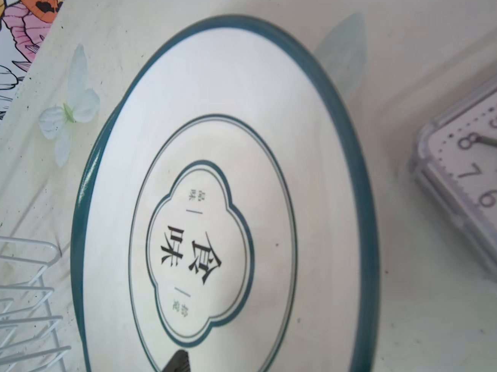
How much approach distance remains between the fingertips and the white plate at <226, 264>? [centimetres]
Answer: 4.8 centimetres
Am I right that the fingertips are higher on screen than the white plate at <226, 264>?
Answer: no
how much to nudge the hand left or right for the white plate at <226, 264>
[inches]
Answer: left: 0.4 inches
